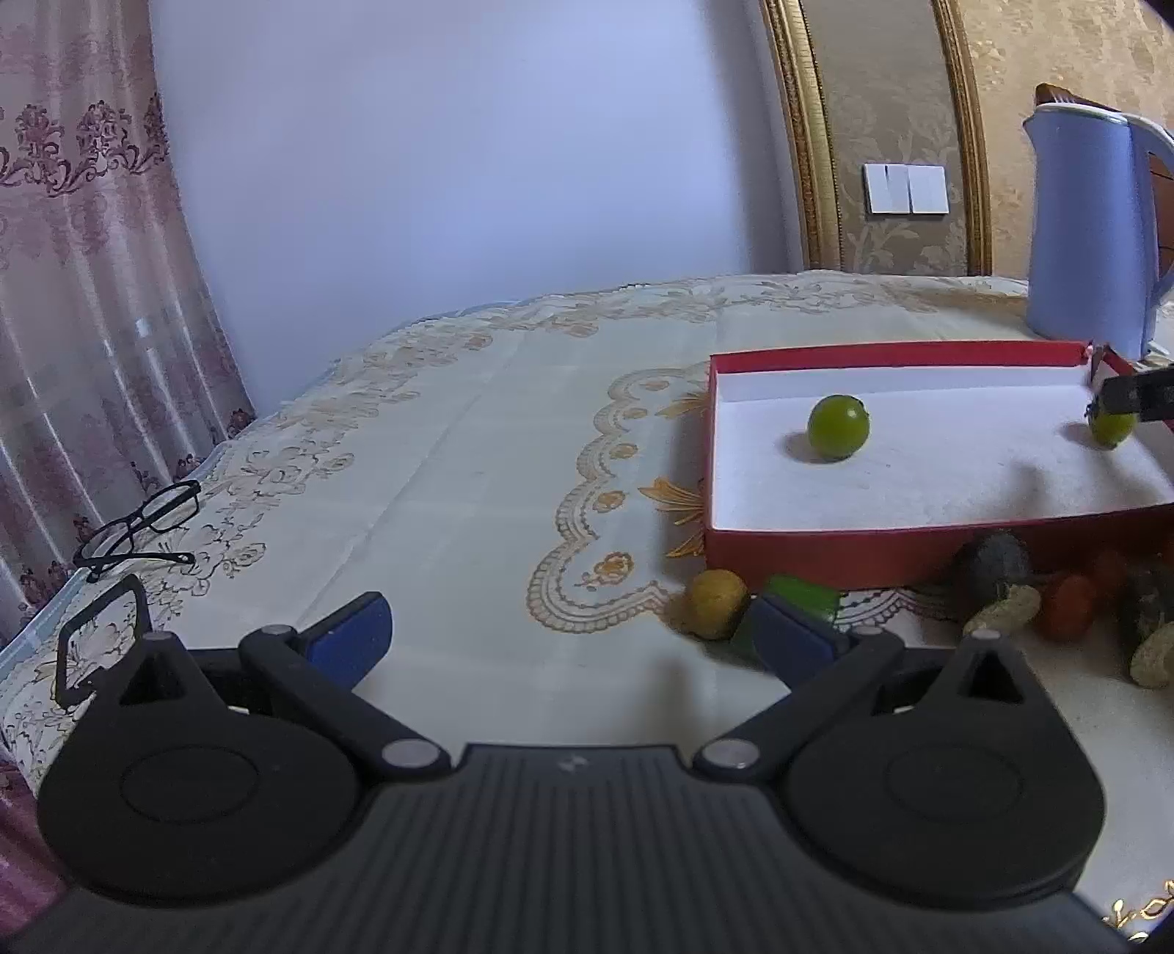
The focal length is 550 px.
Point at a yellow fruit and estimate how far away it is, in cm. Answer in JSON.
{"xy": [715, 593], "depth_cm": 18.9}
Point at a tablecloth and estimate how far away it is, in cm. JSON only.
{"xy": [439, 456], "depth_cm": 38.3}
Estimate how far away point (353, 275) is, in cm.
98.9
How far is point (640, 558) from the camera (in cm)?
24.4
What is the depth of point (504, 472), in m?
0.343
